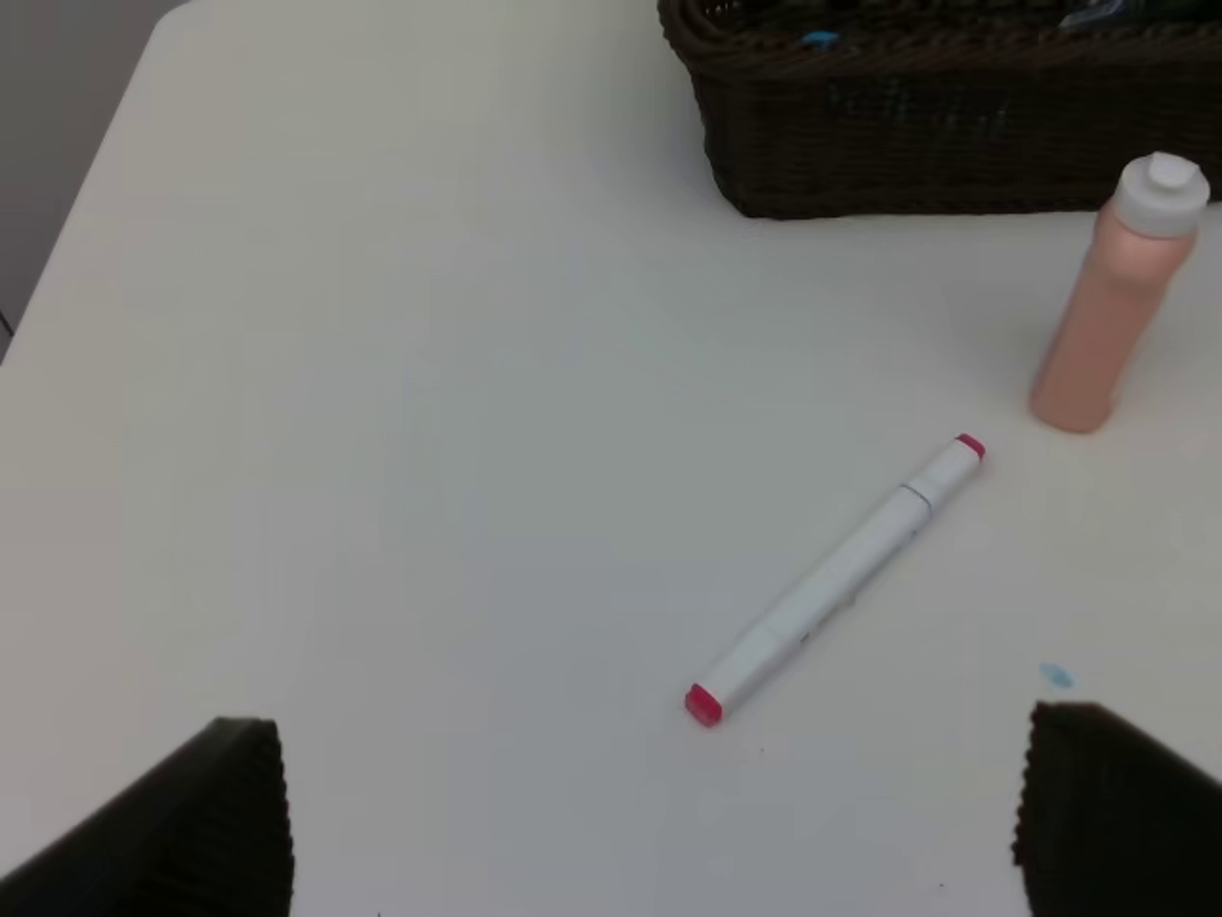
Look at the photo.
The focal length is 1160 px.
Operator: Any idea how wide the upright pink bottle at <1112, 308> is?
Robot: Best guess: 0.030 meters.
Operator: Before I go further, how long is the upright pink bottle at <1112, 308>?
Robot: I'd guess 0.113 meters.
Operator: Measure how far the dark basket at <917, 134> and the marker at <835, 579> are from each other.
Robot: About 0.197 meters.
